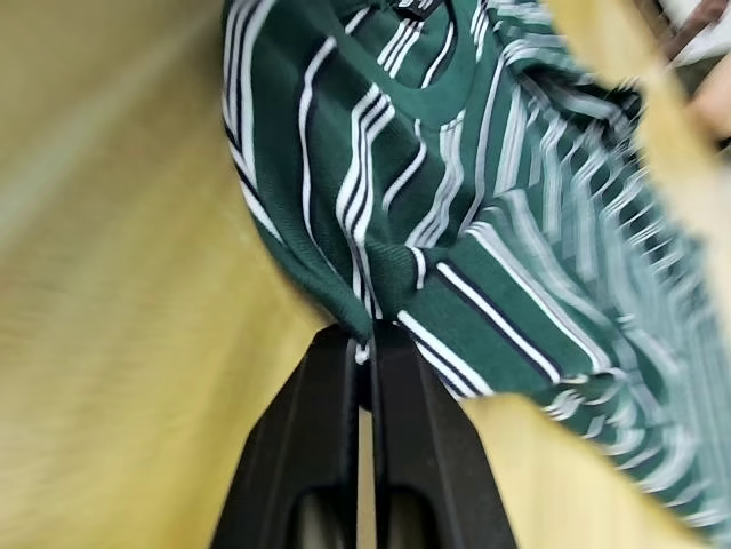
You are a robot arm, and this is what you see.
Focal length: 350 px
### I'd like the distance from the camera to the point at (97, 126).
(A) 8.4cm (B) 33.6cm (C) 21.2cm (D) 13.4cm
A

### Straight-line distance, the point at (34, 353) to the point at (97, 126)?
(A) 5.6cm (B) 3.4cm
A

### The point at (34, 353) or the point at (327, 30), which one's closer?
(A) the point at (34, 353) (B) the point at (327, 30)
A

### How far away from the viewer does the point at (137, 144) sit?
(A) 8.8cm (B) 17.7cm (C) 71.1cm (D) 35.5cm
A

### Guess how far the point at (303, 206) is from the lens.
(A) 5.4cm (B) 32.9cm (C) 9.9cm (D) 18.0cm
C

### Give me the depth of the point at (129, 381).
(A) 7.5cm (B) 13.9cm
A

